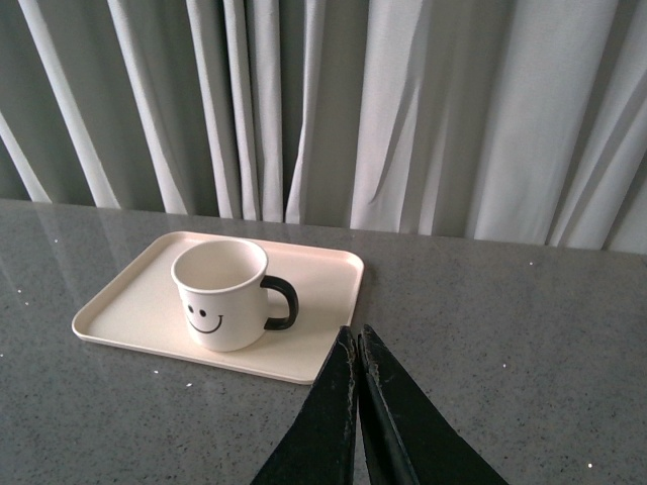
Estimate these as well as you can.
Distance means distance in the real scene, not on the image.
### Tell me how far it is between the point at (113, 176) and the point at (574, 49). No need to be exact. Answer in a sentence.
The vector from the point at (113, 176) to the point at (574, 49) has a length of 26 in.

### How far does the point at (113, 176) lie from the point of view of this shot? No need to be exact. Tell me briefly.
The point at (113, 176) is at a depth of 26 in.

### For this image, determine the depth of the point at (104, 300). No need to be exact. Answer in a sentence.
From where the picture was taken, the point at (104, 300) is about 19 in away.

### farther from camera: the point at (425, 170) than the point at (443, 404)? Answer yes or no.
yes

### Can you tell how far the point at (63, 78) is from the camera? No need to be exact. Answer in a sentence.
The estimated depth of the point at (63, 78) from the camera is 22 in.

